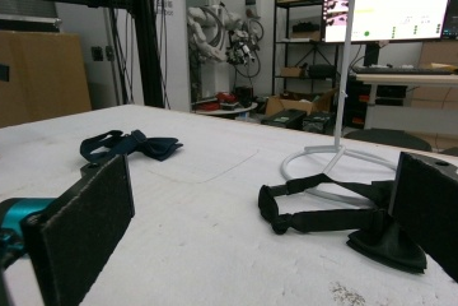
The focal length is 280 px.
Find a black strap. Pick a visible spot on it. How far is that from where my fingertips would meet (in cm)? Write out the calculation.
Where the fingertips would meet: pixel (253, 168), depth: about 11.2 cm
Black strap: pixel (157, 147), depth: about 36.8 cm
Ahead = object depth - fingertip depth = 36.8 - 11.2 = 25.6 cm
Right of the fingertips: about -10.8 cm
Down from the fingertips: about -1.3 cm
Distance = sqrt(ahead^2 + right^2 + down^2) = sqrt(25.6^2 + (-10.8)^2 + (-1.3)^2) = 27.8 cm
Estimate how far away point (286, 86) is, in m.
3.291
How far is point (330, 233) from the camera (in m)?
0.211
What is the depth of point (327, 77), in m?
2.832
